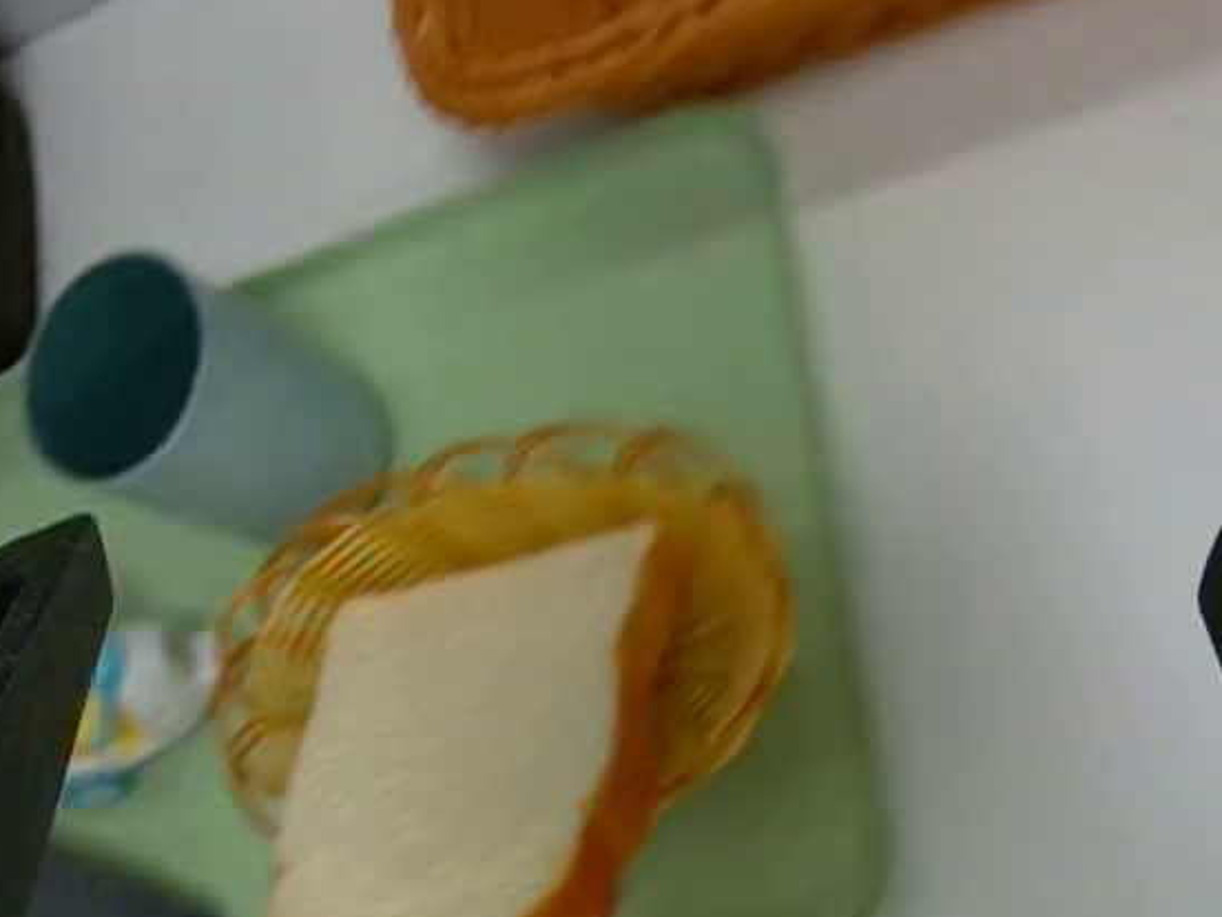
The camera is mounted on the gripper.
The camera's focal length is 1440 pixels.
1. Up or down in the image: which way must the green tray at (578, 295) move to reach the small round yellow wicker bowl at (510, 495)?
down
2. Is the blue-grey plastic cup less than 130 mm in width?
yes
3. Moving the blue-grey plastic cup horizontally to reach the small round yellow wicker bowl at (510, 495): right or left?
right
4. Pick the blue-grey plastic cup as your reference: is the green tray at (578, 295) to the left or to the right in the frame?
right
